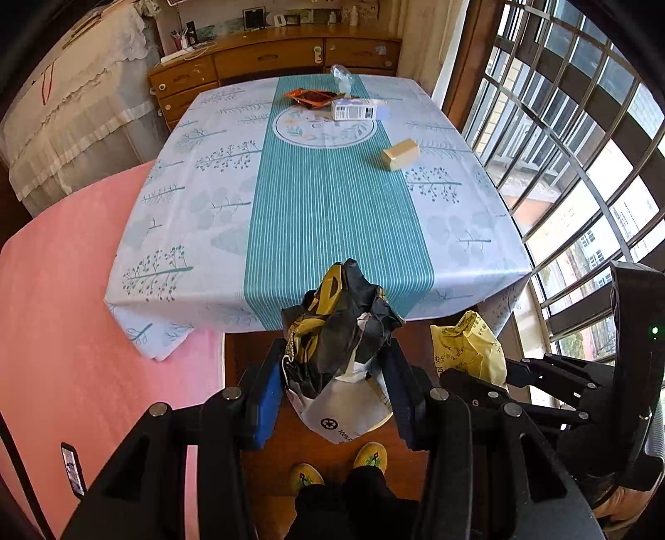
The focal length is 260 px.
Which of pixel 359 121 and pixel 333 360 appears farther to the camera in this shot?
pixel 359 121

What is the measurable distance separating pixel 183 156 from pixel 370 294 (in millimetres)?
481

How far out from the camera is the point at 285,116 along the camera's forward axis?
1.448 ft

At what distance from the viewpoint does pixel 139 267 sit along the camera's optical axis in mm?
291

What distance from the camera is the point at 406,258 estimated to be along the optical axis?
1.001 ft

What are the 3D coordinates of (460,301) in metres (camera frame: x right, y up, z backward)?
(0.200, -0.032, -0.363)

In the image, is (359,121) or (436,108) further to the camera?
(436,108)

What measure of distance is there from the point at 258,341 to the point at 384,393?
0.838 m

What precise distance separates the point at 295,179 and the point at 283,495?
3.150 ft

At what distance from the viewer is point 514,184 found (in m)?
1.277

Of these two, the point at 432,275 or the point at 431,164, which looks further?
the point at 431,164

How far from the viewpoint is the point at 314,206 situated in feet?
1.100

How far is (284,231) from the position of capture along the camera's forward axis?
31.7 cm

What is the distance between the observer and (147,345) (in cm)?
34.0

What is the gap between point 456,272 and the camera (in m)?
0.299

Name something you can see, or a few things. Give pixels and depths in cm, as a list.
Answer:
- printed label (354, 111): 41.7 cm

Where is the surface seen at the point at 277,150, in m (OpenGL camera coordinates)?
(-0.092, 0.221, -0.389)

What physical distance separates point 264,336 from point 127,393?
0.576 m
